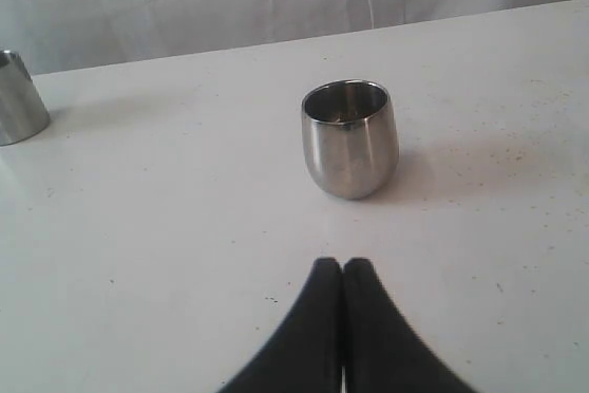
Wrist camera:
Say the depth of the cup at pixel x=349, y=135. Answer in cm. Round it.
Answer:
That's 36 cm.
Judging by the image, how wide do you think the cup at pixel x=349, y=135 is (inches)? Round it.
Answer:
It measures about 3 in.
